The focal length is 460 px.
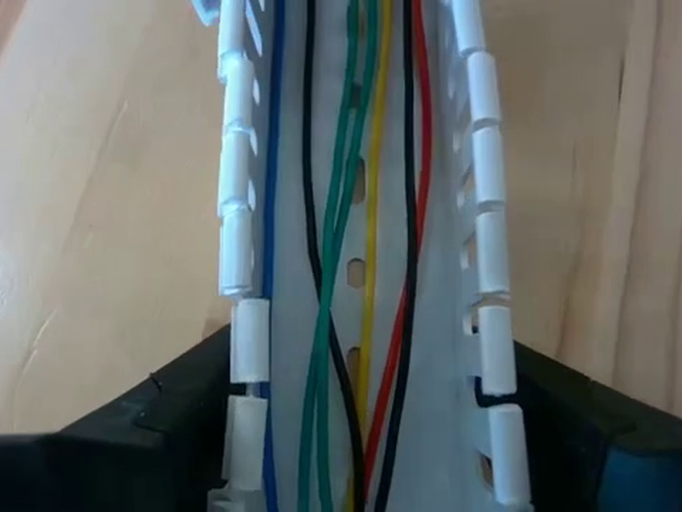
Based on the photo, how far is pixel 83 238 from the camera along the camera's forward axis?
0.119 meters

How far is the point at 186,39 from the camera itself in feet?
0.428

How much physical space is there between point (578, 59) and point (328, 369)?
4.04 inches

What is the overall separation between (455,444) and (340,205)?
2.37 inches

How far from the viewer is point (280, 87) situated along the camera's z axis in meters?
0.118

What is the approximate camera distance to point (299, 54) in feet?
0.395

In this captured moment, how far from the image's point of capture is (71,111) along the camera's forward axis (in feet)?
0.417

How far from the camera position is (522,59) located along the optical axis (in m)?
0.124

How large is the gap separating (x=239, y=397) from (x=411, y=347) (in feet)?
0.144

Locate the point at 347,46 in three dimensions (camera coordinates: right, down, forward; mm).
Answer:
(1, -54, 120)

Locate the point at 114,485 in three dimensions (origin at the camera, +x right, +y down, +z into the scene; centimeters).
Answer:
(-2.2, 2.2, 4.3)

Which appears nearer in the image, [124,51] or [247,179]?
[247,179]

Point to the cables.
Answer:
(327,270)

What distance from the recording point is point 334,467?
0.101 m

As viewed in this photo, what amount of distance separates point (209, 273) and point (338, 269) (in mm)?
33

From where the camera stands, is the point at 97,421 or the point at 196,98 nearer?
the point at 97,421

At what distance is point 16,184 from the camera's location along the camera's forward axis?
0.123 m

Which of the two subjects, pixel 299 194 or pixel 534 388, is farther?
pixel 299 194
